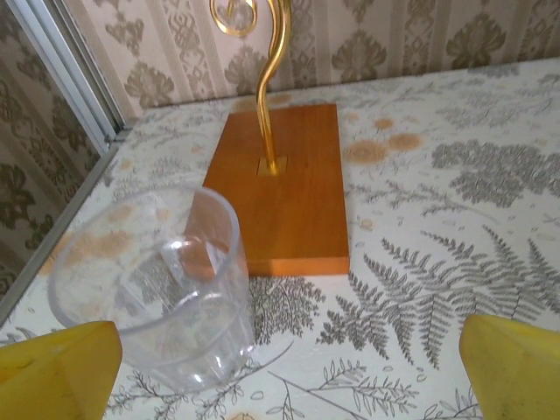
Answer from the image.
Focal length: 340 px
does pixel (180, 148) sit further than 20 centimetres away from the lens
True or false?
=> true
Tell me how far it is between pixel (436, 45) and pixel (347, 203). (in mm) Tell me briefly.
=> distance from pixel (436, 45) to pixel (347, 203) is roughly 280 millimetres
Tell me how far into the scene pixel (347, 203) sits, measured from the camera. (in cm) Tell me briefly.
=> From the lens, pixel (347, 203) is about 28.0 centimetres away.
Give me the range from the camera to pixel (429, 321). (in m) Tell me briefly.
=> Looking through the camera, pixel (429, 321) is about 0.199 metres away.
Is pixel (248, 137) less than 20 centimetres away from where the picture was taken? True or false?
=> false
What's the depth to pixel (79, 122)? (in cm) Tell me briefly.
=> From where the picture was taken, pixel (79, 122) is about 45.6 centimetres away.
